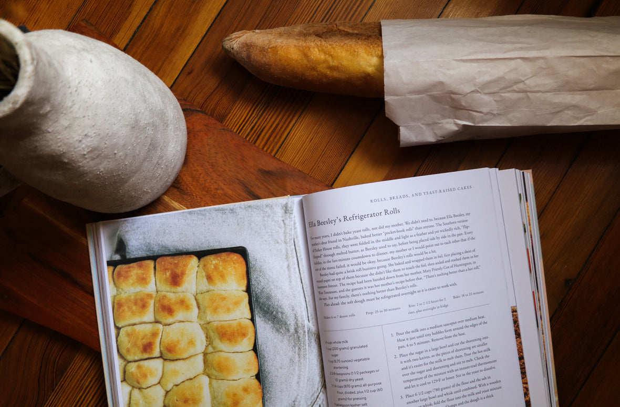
the baguette at (315, 56) est. width (centimeters):
7.7
